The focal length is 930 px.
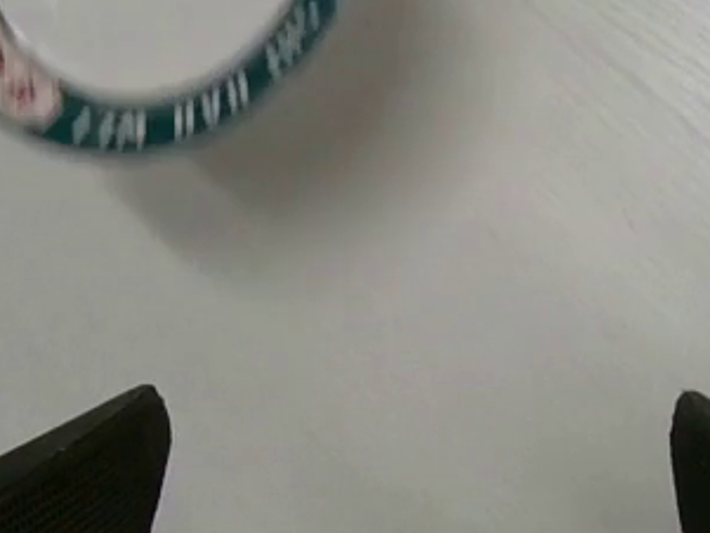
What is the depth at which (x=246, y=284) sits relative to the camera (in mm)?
453

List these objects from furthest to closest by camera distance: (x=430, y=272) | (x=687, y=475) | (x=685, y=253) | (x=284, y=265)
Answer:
(x=284, y=265) > (x=430, y=272) > (x=685, y=253) > (x=687, y=475)

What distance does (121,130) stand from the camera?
0.335 m

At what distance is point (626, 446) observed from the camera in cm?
37.3

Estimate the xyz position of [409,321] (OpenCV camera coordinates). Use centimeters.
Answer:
(2.5, 2.5, 41.6)

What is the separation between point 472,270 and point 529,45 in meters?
0.100

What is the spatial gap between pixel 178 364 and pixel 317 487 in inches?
3.74

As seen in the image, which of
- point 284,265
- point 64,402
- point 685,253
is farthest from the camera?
point 64,402

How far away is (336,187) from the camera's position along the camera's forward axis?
1.428ft

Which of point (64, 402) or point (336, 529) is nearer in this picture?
point (336, 529)

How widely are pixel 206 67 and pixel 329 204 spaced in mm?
122

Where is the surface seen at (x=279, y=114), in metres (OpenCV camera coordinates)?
(-0.035, -0.072, 0.450)

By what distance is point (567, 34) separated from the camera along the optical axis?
39.2 centimetres

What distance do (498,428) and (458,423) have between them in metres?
0.018

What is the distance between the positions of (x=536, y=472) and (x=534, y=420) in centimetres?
2.2

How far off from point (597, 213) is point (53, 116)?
215 mm

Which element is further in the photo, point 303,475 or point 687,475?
point 303,475

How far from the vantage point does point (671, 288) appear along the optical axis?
368 mm

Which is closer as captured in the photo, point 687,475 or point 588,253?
point 687,475

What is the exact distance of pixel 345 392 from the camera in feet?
1.406

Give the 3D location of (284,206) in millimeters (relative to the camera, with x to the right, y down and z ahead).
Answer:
(-33, -28, 447)

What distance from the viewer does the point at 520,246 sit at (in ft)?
1.301

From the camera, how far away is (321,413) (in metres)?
0.433
